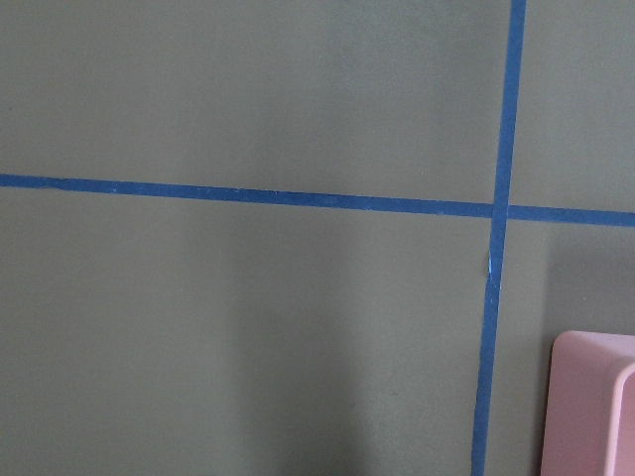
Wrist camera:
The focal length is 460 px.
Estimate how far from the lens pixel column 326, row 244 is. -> roughly 13.3 inches
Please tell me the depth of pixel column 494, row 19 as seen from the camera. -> roughly 12.6 inches
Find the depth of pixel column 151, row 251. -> roughly 13.9 inches
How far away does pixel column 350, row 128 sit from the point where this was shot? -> roughly 13.1 inches
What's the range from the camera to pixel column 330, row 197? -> roughly 13.3 inches
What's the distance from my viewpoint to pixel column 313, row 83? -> roughly 13.2 inches
